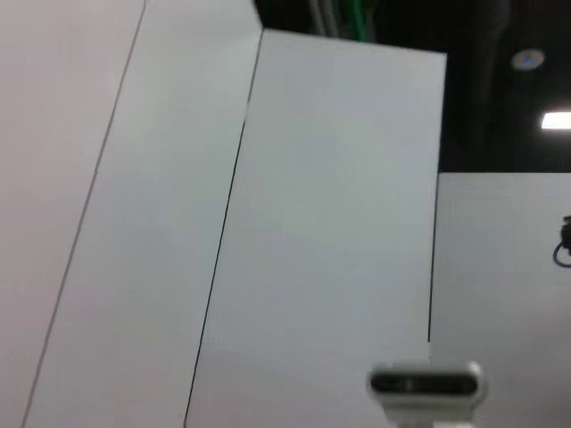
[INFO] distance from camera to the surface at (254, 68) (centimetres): 114.2
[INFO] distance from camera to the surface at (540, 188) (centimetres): 153.5
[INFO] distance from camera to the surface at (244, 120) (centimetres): 110.3
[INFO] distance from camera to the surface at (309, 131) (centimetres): 109.0
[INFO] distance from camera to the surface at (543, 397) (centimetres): 134.5
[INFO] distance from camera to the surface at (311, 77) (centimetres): 113.2
